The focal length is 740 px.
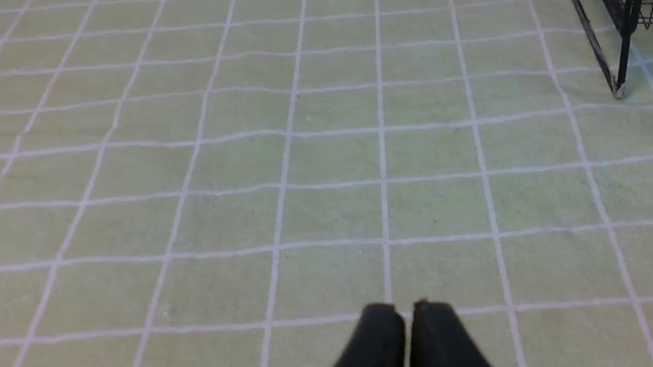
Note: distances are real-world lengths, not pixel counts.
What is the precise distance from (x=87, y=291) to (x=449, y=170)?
17.0 cm

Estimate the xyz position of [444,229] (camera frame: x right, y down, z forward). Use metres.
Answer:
(0.052, 0.021, 0.325)

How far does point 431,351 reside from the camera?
3.78 inches

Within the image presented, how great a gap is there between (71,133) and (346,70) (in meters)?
0.153

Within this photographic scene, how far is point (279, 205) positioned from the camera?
350 mm

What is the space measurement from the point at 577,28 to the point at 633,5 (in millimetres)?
93

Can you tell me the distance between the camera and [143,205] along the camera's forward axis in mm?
361

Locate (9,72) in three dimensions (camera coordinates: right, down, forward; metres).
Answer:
(-0.189, -0.067, 0.463)

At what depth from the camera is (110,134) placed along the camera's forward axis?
406mm

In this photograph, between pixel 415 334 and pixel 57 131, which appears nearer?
pixel 415 334

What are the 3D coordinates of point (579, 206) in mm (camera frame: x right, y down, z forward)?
(114, 11, 324)

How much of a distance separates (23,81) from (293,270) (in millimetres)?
234

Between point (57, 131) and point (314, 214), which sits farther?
point (57, 131)

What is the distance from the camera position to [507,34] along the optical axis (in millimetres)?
433

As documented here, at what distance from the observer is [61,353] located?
302 mm

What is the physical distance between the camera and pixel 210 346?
0.968ft

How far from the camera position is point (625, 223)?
31.4 centimetres

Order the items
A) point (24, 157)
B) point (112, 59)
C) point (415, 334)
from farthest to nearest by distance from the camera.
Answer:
point (112, 59)
point (24, 157)
point (415, 334)

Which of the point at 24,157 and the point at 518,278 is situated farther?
the point at 24,157

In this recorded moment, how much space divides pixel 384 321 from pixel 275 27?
15.20 inches

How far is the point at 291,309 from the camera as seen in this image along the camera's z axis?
30.3 cm

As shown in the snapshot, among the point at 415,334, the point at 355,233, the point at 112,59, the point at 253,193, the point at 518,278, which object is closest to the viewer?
the point at 415,334
